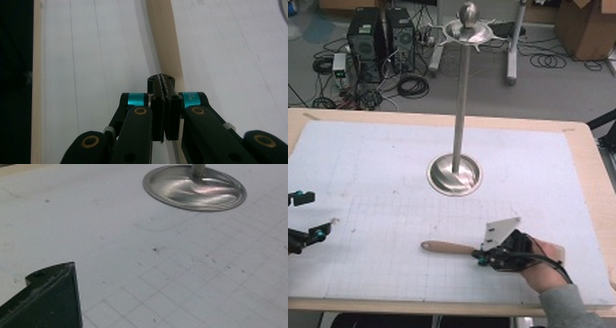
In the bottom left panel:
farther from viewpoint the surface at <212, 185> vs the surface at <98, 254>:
the surface at <212, 185>
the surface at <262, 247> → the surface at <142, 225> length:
13.6 centimetres
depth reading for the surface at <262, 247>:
30.1 centimetres
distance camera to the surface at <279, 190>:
42.1 centimetres
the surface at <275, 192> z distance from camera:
41.8 centimetres
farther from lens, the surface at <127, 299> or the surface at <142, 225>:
the surface at <142, 225>
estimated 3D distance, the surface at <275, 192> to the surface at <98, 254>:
29.2 centimetres
